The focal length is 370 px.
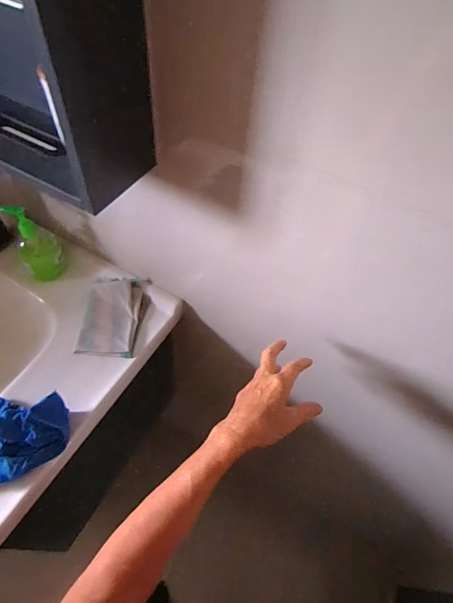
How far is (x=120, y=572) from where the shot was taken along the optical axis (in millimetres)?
300

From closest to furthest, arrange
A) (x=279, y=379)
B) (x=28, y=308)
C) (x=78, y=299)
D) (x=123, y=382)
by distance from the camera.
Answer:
(x=279, y=379) → (x=123, y=382) → (x=78, y=299) → (x=28, y=308)

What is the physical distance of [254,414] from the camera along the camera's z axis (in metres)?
0.382

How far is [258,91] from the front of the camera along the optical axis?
0.336 m

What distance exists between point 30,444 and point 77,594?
0.246m

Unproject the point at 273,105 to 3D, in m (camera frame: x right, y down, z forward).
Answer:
(0.042, -0.177, 0.338)

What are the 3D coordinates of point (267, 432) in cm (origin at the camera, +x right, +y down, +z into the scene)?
(4.3, 13.8, 38.4)

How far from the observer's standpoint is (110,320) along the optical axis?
0.639 meters

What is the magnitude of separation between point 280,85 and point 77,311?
49.9cm

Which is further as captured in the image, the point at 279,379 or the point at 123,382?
the point at 123,382

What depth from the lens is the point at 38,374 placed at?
58.7cm

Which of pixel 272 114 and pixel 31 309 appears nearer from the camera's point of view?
pixel 272 114

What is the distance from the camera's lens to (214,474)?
1.169 ft

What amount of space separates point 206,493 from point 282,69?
391 mm

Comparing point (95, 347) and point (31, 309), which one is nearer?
point (95, 347)

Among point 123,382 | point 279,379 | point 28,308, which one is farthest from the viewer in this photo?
point 28,308

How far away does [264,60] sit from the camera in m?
0.314

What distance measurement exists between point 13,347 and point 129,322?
0.363 metres

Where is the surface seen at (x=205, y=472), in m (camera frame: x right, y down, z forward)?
(-0.020, 0.166, 0.352)

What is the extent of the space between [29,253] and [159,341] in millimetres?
287

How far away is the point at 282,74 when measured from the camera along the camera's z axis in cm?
31.8

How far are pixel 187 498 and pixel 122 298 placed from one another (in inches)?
15.83

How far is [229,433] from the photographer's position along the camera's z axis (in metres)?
0.373
